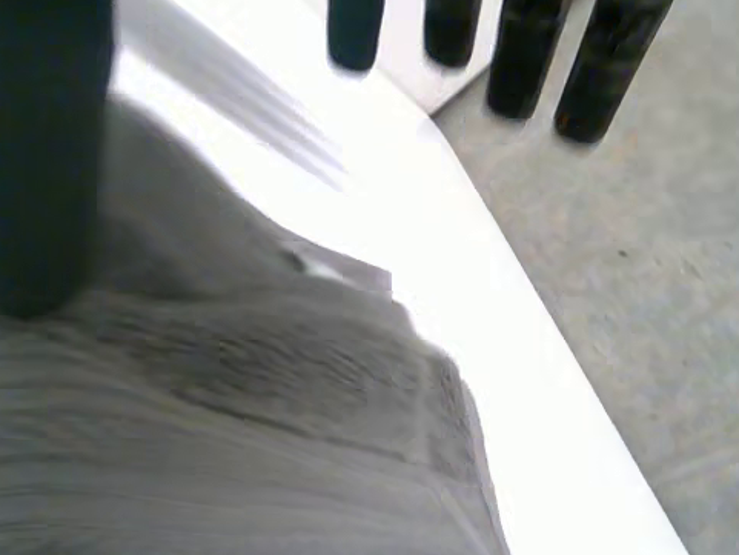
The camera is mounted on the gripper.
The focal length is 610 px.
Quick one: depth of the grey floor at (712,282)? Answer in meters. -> 0.597 m.
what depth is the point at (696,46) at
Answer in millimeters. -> 688 mm.
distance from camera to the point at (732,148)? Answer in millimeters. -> 626 mm.
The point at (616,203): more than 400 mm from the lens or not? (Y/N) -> Y.
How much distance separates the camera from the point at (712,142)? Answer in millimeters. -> 640 mm.
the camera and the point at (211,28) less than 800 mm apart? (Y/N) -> Y.
